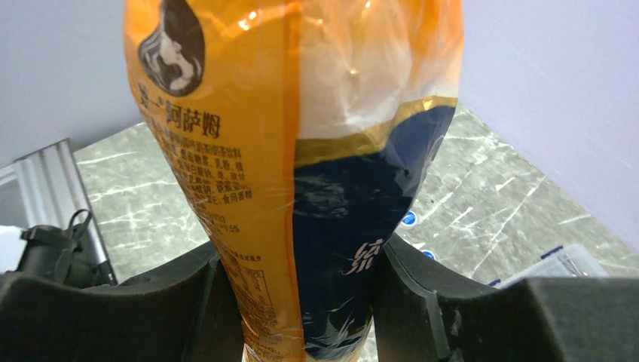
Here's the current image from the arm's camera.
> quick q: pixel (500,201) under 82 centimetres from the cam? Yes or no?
yes
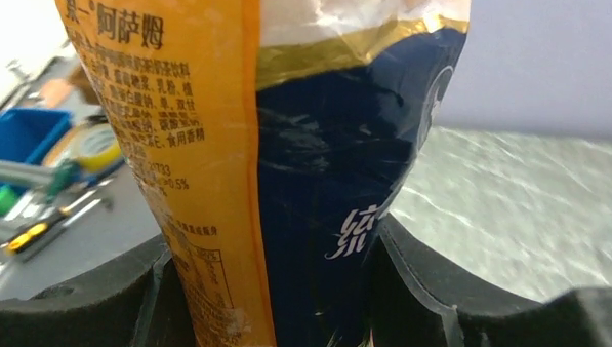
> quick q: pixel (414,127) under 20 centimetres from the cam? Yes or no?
yes
